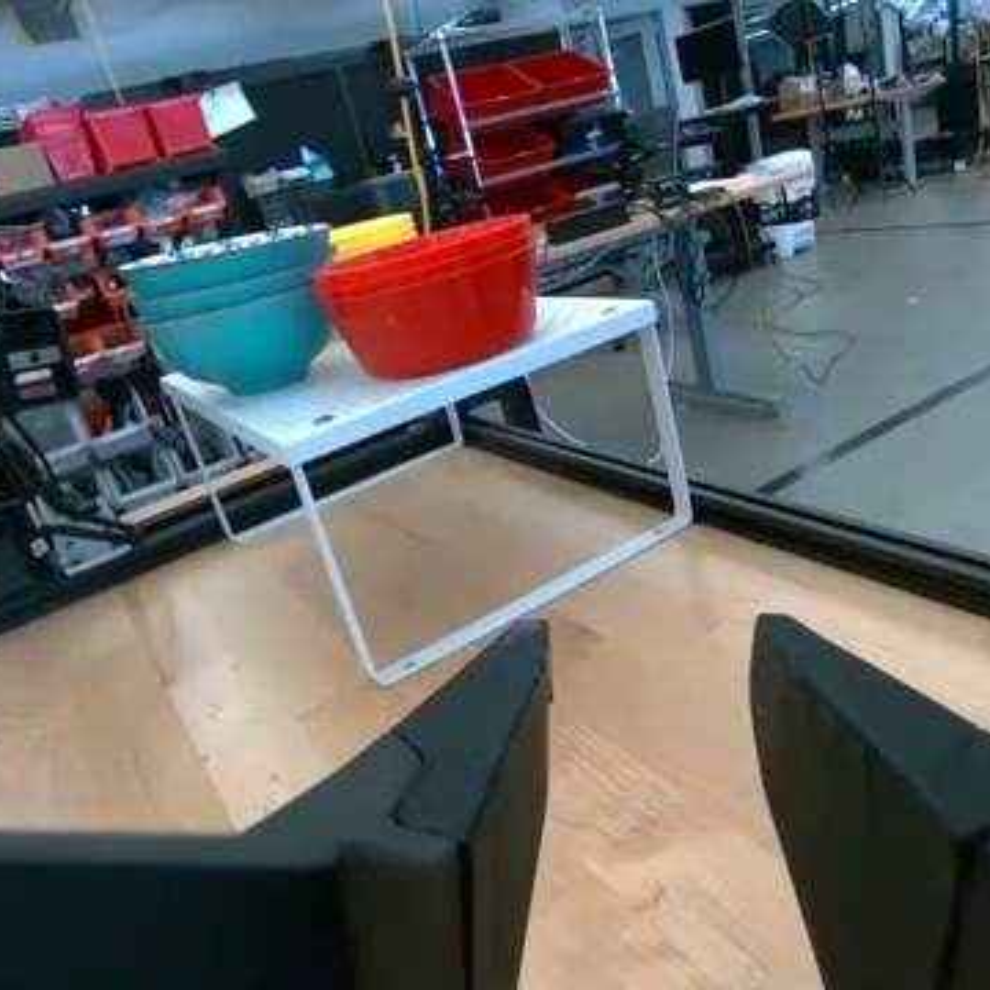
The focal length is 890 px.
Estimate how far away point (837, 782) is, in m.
0.079
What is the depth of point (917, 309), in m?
3.885
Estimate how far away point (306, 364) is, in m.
0.514
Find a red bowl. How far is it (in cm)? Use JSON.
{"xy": [422, 328], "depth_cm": 43.2}
